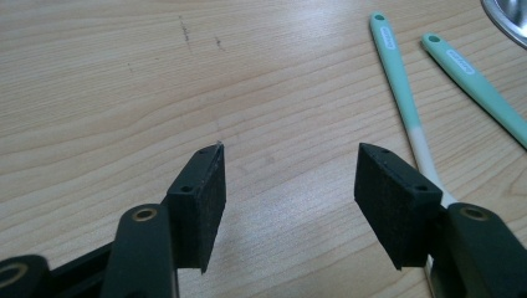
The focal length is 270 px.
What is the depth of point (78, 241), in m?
0.131
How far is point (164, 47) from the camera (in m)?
0.193
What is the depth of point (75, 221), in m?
0.135
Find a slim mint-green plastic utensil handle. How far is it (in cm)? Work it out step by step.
Location: (461, 71)
Edges: (470, 96), (486, 80)
Size in pixels = √((486 - 470)² + (96 - 80)²) = 23 px
Physical size ≈ 1.5 cm
Depth = focal length · physical size / size in pixels = 270 · 1.5 / 23 = 17.6 cm
